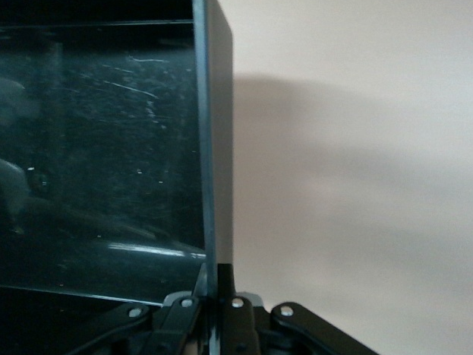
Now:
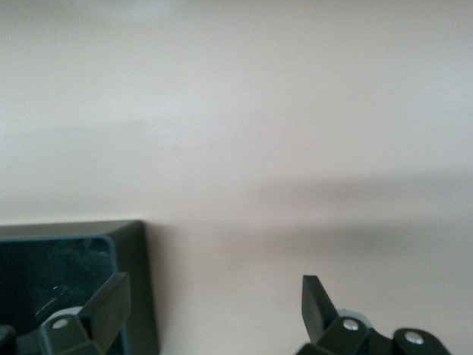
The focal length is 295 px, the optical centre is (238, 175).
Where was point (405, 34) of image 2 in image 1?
out of view
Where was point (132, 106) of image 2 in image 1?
out of view
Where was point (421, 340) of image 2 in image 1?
on the gripper
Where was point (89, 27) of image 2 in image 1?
out of view
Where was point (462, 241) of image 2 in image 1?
[274, 230]
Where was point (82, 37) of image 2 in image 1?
out of view
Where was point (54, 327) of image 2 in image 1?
on the gripper
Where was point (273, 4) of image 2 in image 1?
out of view
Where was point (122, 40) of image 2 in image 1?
out of view
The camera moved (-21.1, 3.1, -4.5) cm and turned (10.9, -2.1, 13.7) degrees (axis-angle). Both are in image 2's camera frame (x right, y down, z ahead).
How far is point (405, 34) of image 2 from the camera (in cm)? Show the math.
Match in image 1: out of view, so can't triangulate
Estimated depth: about 35.8 cm
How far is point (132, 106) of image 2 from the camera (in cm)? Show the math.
Match in image 1: out of view, so can't triangulate
Estimated depth: about 41.3 cm
